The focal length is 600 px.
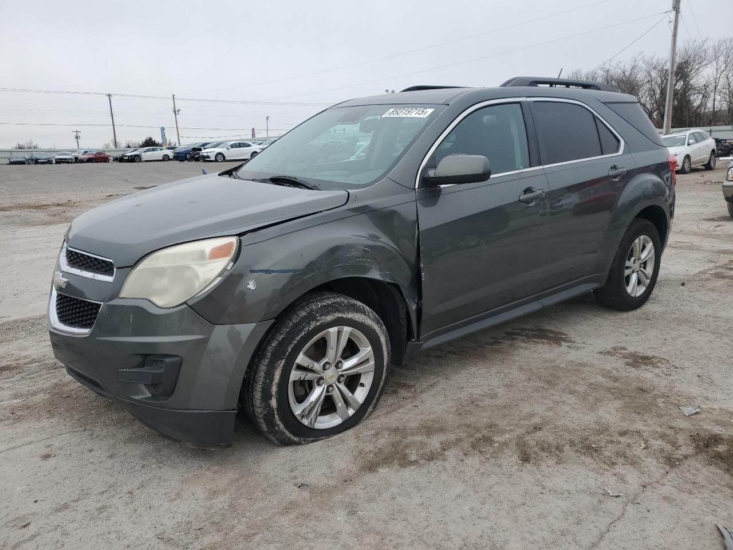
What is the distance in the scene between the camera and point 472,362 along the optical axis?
163 inches

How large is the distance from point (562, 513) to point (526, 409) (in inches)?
38.0

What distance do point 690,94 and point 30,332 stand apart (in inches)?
2646

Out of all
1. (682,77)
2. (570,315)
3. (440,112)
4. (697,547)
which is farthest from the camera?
(682,77)

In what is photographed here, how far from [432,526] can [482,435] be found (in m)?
0.80

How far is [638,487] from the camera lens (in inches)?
104

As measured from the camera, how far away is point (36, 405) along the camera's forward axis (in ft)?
11.6

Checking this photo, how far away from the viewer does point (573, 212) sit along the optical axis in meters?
4.23

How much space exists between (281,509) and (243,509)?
0.16 meters

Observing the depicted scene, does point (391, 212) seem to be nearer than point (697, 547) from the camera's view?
No

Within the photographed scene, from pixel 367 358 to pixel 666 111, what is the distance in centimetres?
3785

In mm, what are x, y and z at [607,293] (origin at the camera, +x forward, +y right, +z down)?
(5027, 2024, 152)

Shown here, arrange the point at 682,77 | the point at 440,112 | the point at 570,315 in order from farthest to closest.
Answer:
the point at 682,77
the point at 570,315
the point at 440,112

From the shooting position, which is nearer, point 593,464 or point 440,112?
point 593,464

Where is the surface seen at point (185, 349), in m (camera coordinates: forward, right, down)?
(2.59, -0.79, 0.32)

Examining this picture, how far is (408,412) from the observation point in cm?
339

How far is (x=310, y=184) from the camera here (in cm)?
342

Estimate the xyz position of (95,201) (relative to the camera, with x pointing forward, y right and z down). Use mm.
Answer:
(16031, -7253, -1972)

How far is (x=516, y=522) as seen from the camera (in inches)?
96.0

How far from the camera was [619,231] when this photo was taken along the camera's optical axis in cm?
471

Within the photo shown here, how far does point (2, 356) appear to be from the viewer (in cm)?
429

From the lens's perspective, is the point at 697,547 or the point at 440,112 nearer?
the point at 697,547

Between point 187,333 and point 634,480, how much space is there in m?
2.10
